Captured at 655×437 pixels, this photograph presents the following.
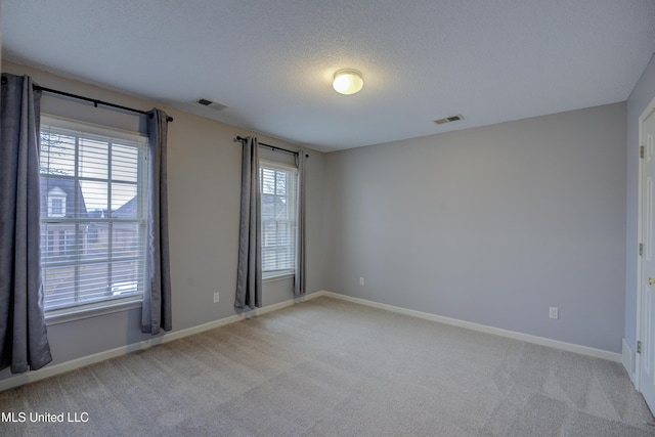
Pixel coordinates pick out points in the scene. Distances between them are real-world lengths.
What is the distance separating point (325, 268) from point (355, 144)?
213 centimetres

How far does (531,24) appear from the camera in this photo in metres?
1.90

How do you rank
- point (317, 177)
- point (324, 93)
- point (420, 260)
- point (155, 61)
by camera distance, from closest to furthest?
1. point (155, 61)
2. point (324, 93)
3. point (420, 260)
4. point (317, 177)

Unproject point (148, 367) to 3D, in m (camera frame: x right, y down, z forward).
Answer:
(-1.59, 1.33, 2.80)

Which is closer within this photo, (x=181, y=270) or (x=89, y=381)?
(x=89, y=381)

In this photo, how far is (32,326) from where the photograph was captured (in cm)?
241

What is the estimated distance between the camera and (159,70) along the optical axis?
2.56 meters

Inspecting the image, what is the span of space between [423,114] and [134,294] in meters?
3.55

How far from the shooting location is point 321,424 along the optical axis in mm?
2086

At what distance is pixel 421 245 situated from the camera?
14.2 feet

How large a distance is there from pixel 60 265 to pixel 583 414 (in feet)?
13.8

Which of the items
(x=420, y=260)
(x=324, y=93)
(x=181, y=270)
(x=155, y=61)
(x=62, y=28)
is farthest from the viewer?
(x=420, y=260)

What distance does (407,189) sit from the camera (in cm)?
447

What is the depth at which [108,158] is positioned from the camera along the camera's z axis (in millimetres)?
2961

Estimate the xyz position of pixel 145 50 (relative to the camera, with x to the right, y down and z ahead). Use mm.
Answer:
(-1316, -1215, 2273)

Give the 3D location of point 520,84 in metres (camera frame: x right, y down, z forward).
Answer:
(1.65, -1.15, 2.69)

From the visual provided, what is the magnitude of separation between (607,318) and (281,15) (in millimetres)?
3917

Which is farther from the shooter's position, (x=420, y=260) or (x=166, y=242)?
(x=420, y=260)

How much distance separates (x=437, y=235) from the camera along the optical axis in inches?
165

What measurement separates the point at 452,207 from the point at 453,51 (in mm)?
2245

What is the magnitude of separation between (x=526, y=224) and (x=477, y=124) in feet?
4.25

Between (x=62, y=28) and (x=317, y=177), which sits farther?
(x=317, y=177)

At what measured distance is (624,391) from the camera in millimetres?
2475
